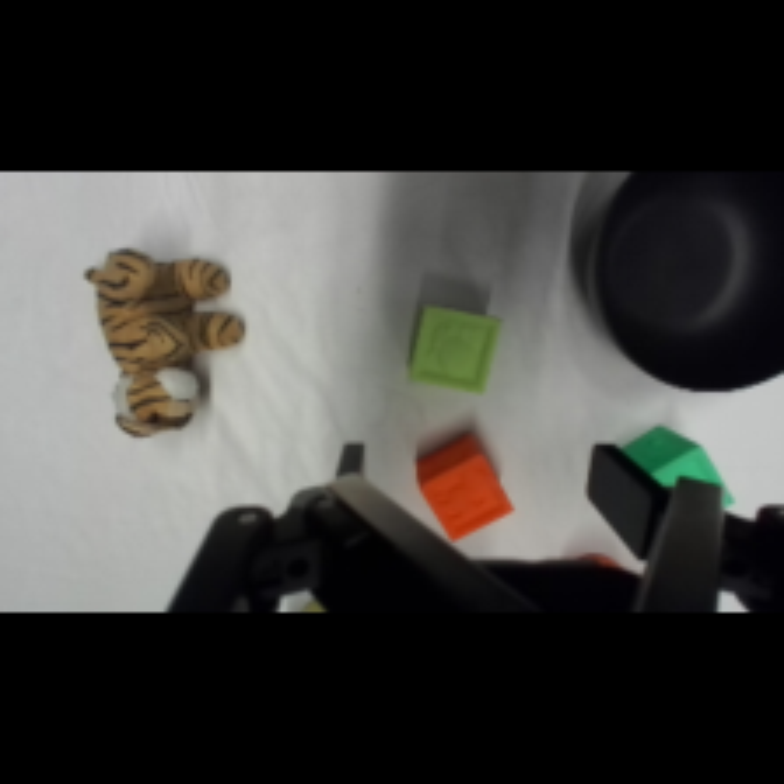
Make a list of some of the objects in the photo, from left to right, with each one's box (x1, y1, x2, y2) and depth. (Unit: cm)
tiger plush toy: [88, 252, 245, 438]; 28.6 cm
teal green block: [410, 308, 500, 396]; 30.3 cm
orange block: [416, 434, 514, 542]; 32.4 cm
black bowl: [588, 172, 784, 392]; 33.7 cm
teal green block: [623, 427, 735, 508]; 32.4 cm

